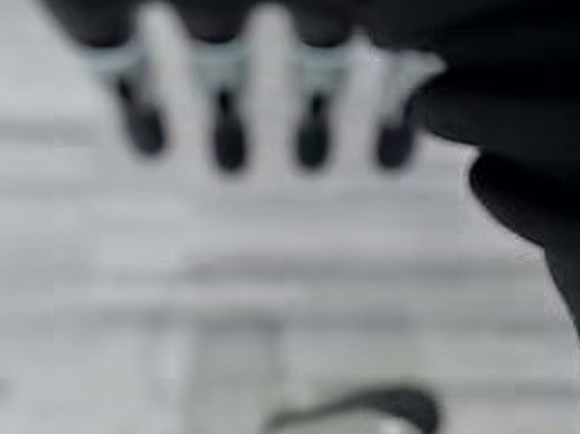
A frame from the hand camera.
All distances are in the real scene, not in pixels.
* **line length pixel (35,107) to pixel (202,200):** 25.8 cm.
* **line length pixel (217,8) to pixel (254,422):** 55.3 cm.
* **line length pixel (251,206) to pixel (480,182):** 56.3 cm.
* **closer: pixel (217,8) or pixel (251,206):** Pixel (217,8).
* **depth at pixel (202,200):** 69.5 cm.
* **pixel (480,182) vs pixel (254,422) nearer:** Pixel (480,182).
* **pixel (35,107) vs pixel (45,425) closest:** Pixel (45,425).
